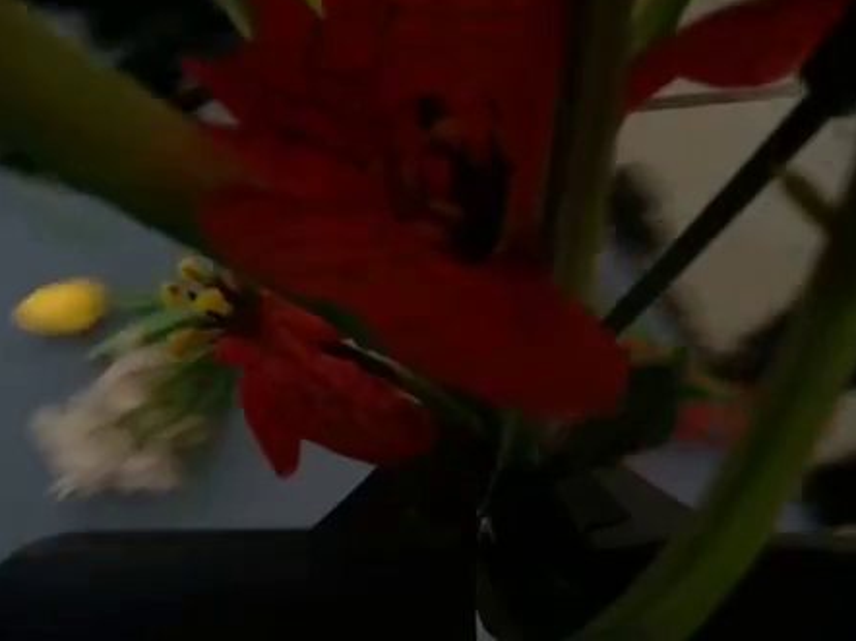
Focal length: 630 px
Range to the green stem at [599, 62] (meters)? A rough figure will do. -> About 0.06 meters.
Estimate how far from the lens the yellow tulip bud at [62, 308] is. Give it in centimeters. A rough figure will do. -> About 41 centimeters.
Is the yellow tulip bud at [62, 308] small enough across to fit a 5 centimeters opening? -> Yes.
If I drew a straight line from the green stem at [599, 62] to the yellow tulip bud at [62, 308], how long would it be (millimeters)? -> About 436 millimeters.
